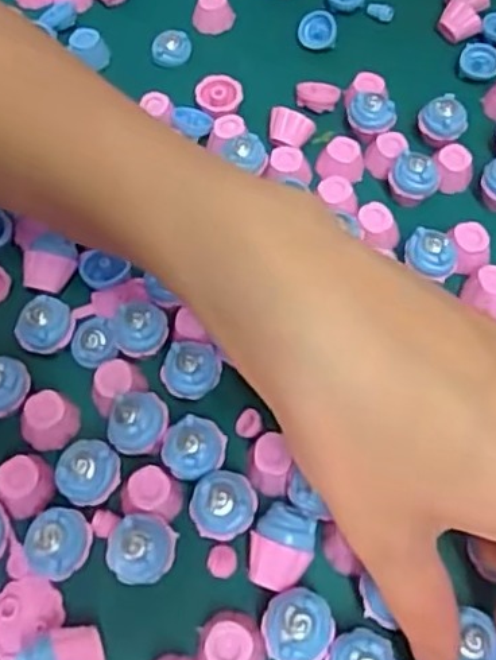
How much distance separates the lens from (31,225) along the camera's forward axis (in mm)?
318

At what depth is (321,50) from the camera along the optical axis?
1.166ft

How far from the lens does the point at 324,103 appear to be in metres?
0.334

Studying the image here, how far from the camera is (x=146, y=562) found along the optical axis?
9.84 inches

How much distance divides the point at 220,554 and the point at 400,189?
153 millimetres

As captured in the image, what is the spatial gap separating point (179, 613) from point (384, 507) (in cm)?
9.8

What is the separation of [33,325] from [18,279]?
1.56 inches

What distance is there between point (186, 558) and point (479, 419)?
121 millimetres

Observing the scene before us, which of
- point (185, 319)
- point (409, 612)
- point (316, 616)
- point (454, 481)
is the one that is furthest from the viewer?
point (185, 319)

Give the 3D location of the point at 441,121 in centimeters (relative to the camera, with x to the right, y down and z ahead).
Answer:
(8.2, -8.8, 31.4)

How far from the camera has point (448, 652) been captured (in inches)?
9.08

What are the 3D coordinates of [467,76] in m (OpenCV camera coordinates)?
(0.103, -0.119, 0.342)

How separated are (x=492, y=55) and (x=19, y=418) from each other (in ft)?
0.842

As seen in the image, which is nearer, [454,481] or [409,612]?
[454,481]

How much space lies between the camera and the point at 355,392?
0.188 meters

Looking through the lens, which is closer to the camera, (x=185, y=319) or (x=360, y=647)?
(x=360, y=647)

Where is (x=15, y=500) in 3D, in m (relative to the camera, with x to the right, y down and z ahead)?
(-0.076, 0.054, 0.268)

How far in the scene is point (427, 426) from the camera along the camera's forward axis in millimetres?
187

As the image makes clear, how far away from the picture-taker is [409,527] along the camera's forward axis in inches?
7.90

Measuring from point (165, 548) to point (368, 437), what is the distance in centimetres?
9.4

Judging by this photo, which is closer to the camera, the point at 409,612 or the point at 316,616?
the point at 409,612

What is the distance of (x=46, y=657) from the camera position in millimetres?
245

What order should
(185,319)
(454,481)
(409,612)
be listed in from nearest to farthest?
(454,481)
(409,612)
(185,319)
